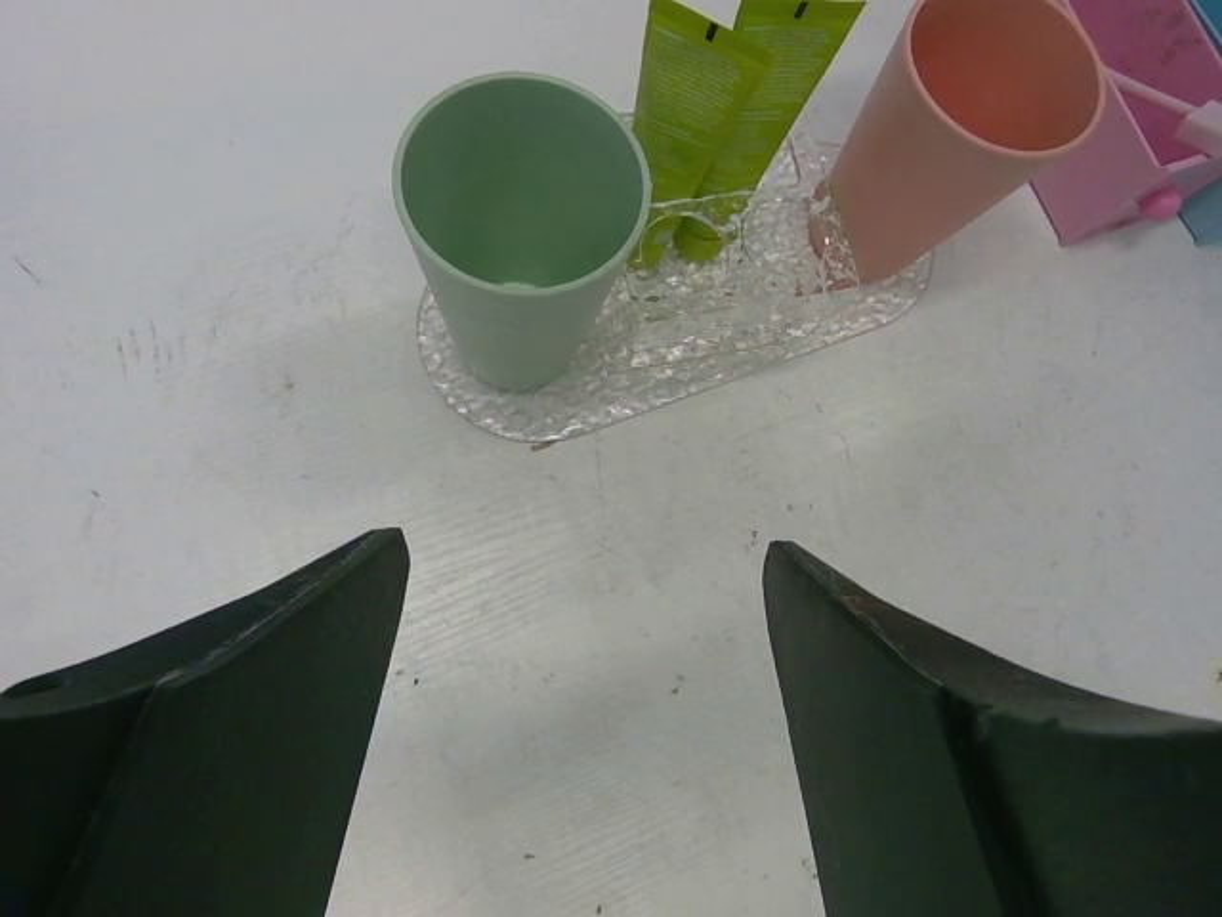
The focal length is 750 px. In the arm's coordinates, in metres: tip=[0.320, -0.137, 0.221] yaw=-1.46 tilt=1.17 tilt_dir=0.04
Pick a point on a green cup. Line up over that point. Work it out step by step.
Green cup: at (520, 172)
Where the gripper would land: (532, 626)
Gap right in the image ~ -0.016 m
Gap up in the image ~ 0.174 m
Image right, in the arm's axes = (cos(yaw), sin(yaw)) = (cos(-1.46), sin(-1.46)) = (0.111, -0.994)
Image up, in the arm's axes = (-sin(yaw), cos(yaw)) = (0.994, 0.111)
Move = gap right * image right + gap up * image up = -0.016 * (0.111, -0.994) + 0.174 * (0.994, 0.111) = (0.171, 0.035) m
New position = tip + move = (0.320, -0.137) + (0.171, 0.035) = (0.491, -0.102) m
Length of the move = sqrt(0.171**2 + 0.035**2) = 0.175 m
Lined up already (within 0.02 m)? 0.175 >= 0.02, so no
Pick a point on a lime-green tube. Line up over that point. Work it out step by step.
Lime-green tube: at (804, 37)
Where the gripper would land: (532, 626)
Gap right in the image ~ 0.084 m
Gap up in the image ~ 0.200 m
Image right, in the arm's axes = (cos(yaw), sin(yaw)) = (cos(-1.46), sin(-1.46)) = (0.111, -0.994)
Image up, in the arm's axes = (-sin(yaw), cos(yaw)) = (0.994, 0.111)
Move = gap right * image right + gap up * image up = 0.084 * (0.111, -0.994) + 0.200 * (0.994, 0.111) = (0.208, -0.061) m
New position = tip + move = (0.320, -0.137) + (0.208, -0.061) = (0.528, -0.198) m
Length of the move = sqrt(0.208**2 + (-0.061)**2) = 0.217 m
Lined up already (within 0.02 m)? 0.217 >= 0.02, so no
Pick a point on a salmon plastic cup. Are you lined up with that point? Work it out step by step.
Salmon plastic cup: at (990, 90)
Where the gripper would land: (532, 626)
Gap right in the image ~ 0.198 m
Gap up in the image ~ 0.240 m
Image right, in the arm's axes = (cos(yaw), sin(yaw)) = (cos(-1.46), sin(-1.46)) = (0.111, -0.994)
Image up, in the arm's axes = (-sin(yaw), cos(yaw)) = (0.994, 0.111)
Move = gap right * image right + gap up * image up = 0.198 * (0.111, -0.994) + 0.240 * (0.994, 0.111) = (0.261, -0.170) m
New position = tip + move = (0.320, -0.137) + (0.261, -0.170) = (0.581, -0.307) m
Length of the move = sqrt(0.261**2 + (-0.170)**2) = 0.311 m
Lined up (within 0.02 m)? 0.311 >= 0.02, so no
